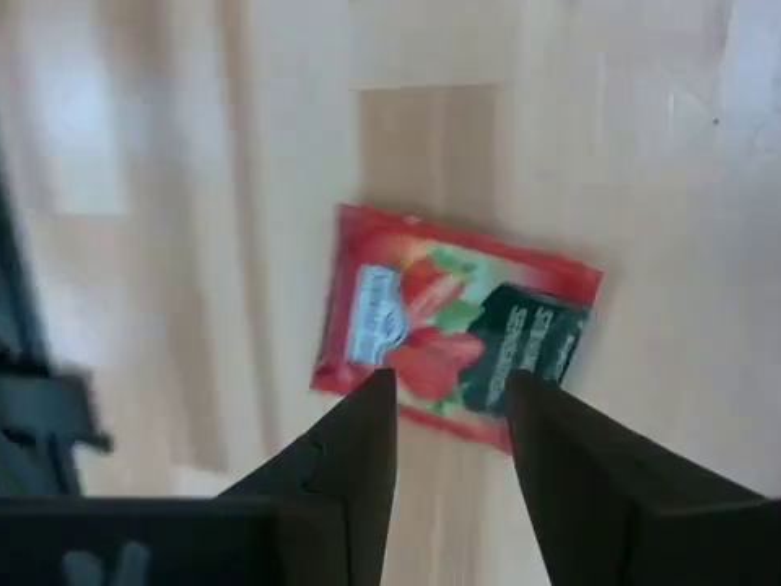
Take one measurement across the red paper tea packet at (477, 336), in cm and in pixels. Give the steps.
Physical span ≈ 6.9 cm
Opposite edges: (331, 294), (568, 363)
Span in the image = √((568 - 331)² + (363 - 294)²) = 247 px
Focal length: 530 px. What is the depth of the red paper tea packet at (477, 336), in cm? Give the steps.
Distance = focal length × physical span / span in the image = 530 × 6.9 / 247 = 14.8 cm
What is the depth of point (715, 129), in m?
0.118
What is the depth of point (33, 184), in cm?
18.5
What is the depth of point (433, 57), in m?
0.131
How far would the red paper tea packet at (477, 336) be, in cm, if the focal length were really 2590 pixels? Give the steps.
Distance = focal length × physical span / span in the image = 2590 × 6.9 / 247 = 72.4 cm
